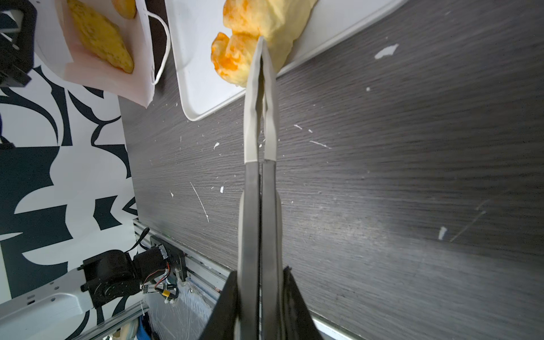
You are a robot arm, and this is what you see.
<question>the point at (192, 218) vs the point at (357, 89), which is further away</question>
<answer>point at (192, 218)</answer>
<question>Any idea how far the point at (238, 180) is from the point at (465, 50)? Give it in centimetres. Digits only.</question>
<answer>21.6</answer>
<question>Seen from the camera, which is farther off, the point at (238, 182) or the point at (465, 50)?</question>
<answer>point at (238, 182)</answer>
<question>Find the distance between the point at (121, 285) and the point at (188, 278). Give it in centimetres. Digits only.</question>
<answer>12.1</answer>
